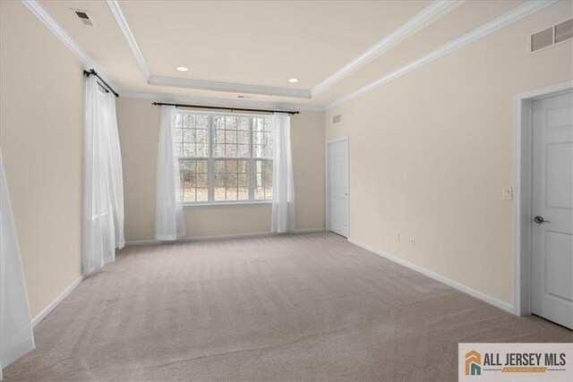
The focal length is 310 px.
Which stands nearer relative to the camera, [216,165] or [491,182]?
[491,182]

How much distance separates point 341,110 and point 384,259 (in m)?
2.94

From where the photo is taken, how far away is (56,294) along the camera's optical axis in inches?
120

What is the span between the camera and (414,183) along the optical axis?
4086mm

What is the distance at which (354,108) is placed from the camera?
549 cm

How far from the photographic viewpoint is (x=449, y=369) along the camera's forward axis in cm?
201

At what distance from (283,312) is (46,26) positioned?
345cm

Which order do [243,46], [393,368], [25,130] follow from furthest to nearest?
[243,46]
[25,130]
[393,368]

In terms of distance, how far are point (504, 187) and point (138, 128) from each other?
551 cm

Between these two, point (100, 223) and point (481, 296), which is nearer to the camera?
point (481, 296)

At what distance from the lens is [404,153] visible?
4.26 m

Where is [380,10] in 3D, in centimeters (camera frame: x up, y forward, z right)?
(171, 292, 89)

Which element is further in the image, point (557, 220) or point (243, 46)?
point (243, 46)

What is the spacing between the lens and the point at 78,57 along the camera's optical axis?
3621mm

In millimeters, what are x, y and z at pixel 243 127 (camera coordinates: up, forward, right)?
(1295, 6289, -885)

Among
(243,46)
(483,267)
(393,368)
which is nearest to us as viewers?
(393,368)

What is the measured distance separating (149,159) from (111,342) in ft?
12.7

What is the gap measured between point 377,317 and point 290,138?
4379 millimetres

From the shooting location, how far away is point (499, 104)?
2.92 meters

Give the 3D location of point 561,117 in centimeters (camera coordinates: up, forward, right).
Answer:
(60, 251, 224)

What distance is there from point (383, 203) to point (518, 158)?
2159 mm

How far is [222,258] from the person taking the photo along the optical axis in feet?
15.5

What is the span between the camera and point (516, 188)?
2764 millimetres
